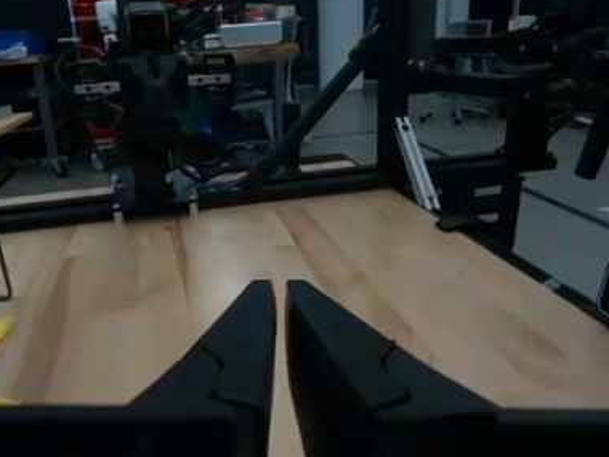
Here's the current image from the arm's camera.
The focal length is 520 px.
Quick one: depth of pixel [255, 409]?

5.9 centimeters.

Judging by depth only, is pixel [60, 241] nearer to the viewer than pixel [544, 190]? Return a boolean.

True

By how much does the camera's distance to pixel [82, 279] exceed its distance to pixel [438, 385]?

Approximately 48.9 centimeters.

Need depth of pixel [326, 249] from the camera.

That's 62.0 centimeters.

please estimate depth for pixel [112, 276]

Pixel [112, 276] sits about 56.3 centimeters away.

